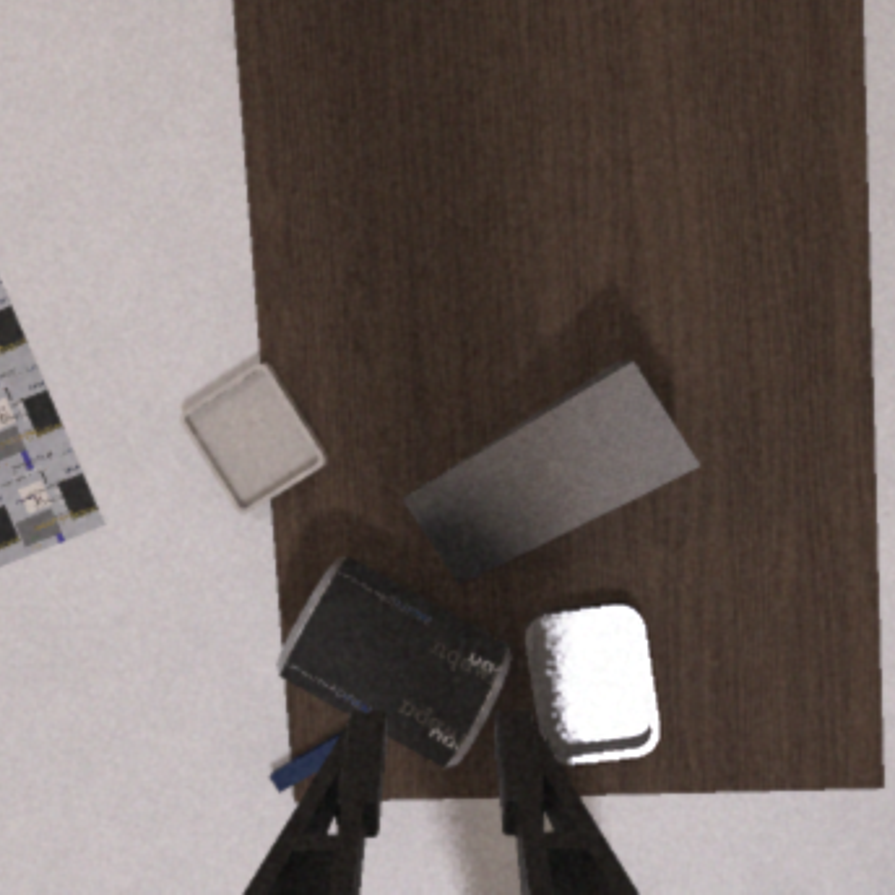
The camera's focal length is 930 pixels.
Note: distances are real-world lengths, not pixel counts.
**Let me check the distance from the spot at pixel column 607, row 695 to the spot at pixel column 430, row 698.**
0.12 m.

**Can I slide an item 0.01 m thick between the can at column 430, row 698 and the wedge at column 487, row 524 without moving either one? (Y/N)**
Y.

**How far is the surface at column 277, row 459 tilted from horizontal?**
0 degrees.

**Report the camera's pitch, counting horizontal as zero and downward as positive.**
82 degrees.

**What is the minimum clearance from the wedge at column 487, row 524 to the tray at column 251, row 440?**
0.05 m.

